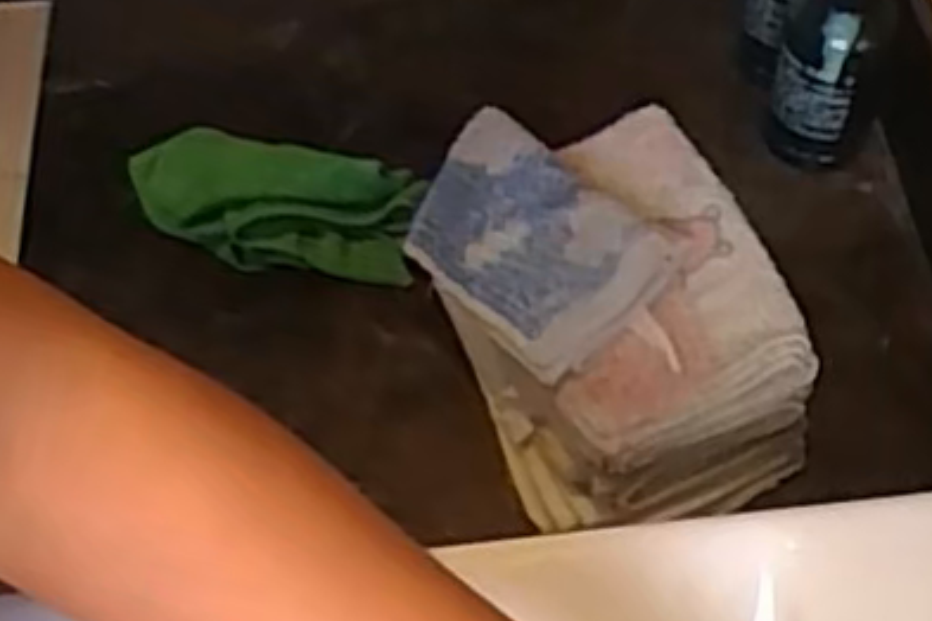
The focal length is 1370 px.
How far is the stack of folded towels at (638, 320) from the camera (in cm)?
67.9
